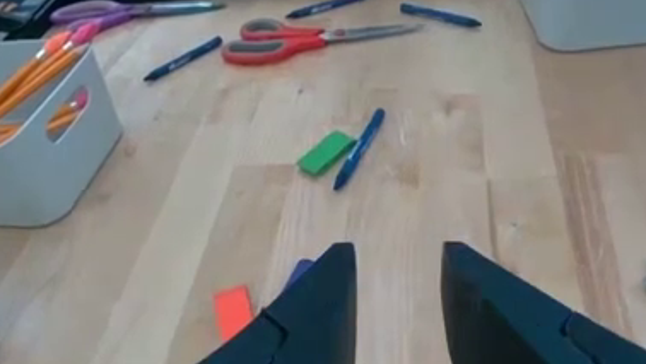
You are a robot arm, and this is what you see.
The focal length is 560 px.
Which has the lower depth value, the surface at (520, 127) or the surface at (640, 221)?
Answer: surface at (640, 221)
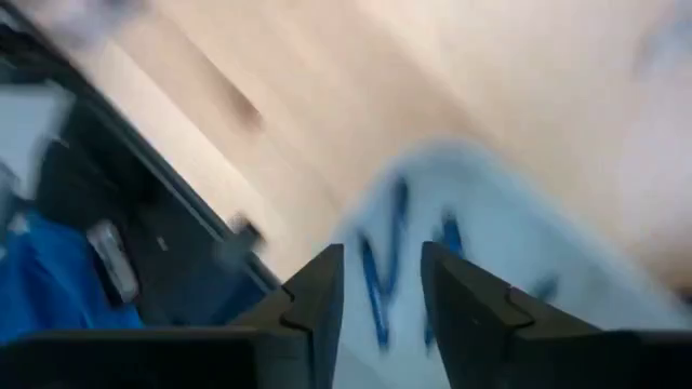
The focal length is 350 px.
Which has the lower depth value, the surface at (367, 125) or the surface at (236, 263)?
Answer: surface at (367, 125)
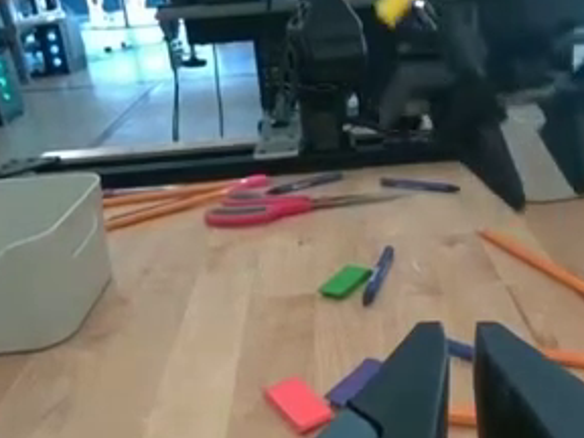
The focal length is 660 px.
Which has the lower depth value, the surface at (355, 248) or the surface at (5, 45)?
Answer: surface at (355, 248)
